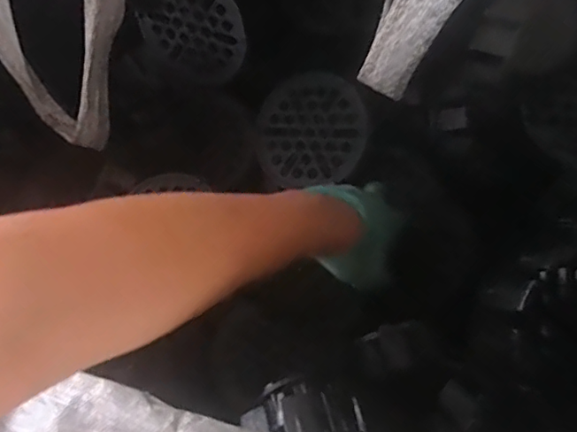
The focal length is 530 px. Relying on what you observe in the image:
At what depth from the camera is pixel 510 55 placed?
496 millimetres

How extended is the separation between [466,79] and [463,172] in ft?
0.298

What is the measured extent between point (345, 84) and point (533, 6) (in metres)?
0.197

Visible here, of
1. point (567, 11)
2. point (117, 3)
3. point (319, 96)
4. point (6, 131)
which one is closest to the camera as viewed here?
point (567, 11)

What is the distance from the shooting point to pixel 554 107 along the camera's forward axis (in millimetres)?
489

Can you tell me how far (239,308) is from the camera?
2.020ft

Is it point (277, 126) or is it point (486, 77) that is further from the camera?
point (277, 126)

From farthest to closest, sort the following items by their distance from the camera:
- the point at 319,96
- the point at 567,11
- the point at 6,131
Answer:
1. the point at 6,131
2. the point at 319,96
3. the point at 567,11

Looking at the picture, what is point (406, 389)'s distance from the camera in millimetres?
512

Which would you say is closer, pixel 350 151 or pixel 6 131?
pixel 350 151

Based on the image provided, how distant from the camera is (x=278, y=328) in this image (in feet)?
1.957

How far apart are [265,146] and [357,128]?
0.111 meters

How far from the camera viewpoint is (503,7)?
19.15 inches

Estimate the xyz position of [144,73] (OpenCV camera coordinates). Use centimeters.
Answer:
(-19.2, -19.1, 71.1)

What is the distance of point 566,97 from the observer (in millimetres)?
483

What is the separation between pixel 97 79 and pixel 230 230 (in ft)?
1.049

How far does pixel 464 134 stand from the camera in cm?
53.4

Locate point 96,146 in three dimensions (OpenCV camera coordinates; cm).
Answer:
(-22.8, -8.3, 63.3)

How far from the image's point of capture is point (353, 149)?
22.73 inches

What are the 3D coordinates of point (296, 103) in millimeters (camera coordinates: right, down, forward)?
(10, -130, 614)

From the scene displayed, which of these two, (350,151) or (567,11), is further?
(350,151)

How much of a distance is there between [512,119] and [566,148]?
0.180ft

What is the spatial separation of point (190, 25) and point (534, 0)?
1.147 feet
